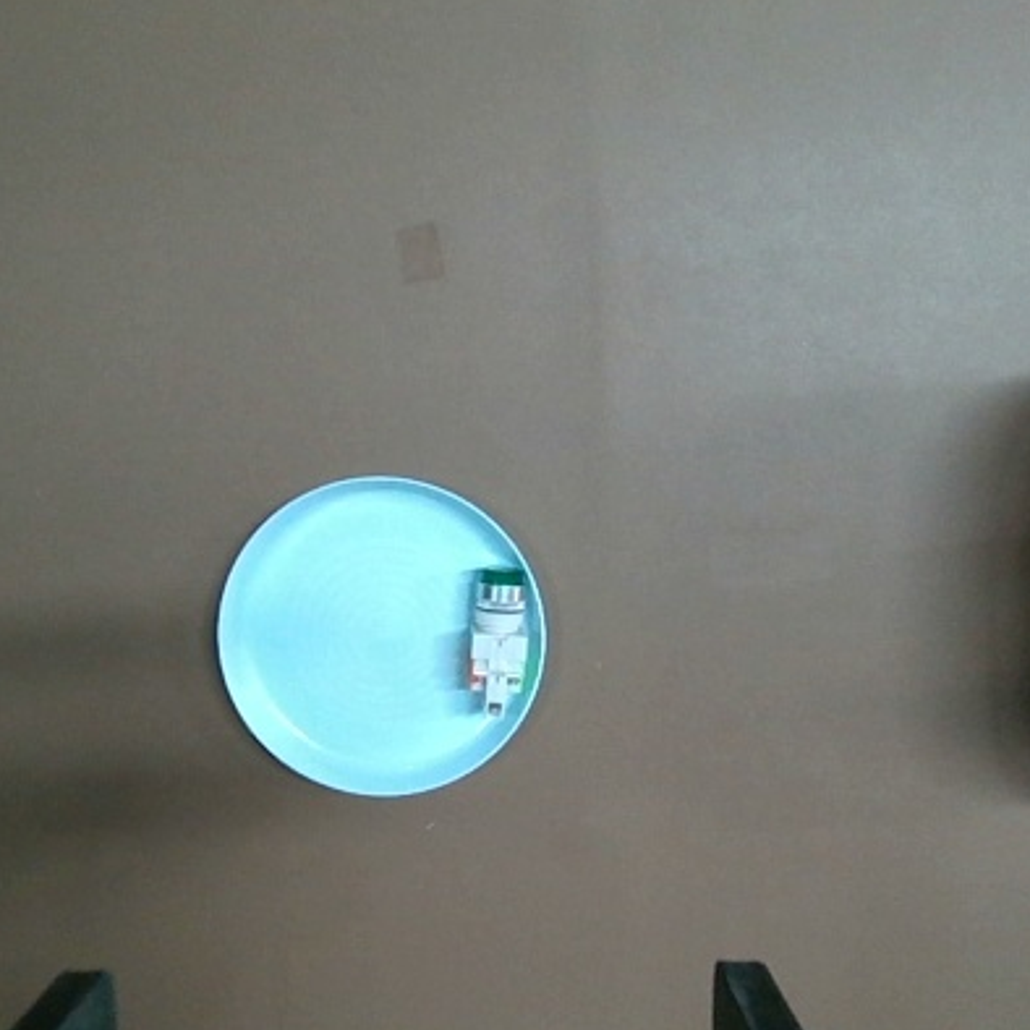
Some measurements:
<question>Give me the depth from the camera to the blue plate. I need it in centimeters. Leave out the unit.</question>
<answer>58.2</answer>
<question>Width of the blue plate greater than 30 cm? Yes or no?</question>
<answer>No.</answer>
